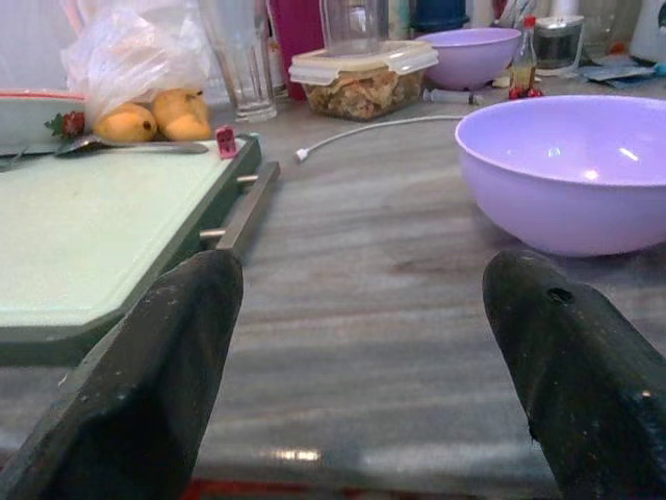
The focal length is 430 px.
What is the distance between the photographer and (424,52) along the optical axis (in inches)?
18.96

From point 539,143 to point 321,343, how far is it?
20.4 cm

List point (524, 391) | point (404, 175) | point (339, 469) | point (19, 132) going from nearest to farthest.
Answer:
point (524, 391), point (339, 469), point (404, 175), point (19, 132)

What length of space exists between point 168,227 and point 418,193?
0.18 metres

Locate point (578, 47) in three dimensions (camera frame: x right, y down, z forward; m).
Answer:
(0.339, -0.281, 0.584)

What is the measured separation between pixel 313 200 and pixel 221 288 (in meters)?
0.26

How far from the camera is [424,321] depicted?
0.21 m

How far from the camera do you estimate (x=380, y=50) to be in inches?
19.66

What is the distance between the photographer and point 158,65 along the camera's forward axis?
1.477ft

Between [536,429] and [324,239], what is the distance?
0.711 ft

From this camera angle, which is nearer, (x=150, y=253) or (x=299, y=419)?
(x=299, y=419)

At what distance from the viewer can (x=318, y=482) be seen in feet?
0.52

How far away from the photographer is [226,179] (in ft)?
1.12

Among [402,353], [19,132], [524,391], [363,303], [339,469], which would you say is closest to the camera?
[524,391]

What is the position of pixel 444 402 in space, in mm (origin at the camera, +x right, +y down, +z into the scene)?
(45, 62, 172)

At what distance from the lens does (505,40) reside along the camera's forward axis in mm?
520

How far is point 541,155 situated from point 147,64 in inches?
15.64

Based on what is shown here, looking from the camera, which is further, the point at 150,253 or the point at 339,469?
the point at 150,253

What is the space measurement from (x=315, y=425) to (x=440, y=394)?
5.3 centimetres

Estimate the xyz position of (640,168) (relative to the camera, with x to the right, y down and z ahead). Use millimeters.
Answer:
(183, -48, 251)

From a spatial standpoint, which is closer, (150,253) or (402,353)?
(402,353)

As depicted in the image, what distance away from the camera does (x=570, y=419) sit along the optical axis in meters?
0.07

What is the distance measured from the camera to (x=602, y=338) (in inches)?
2.51
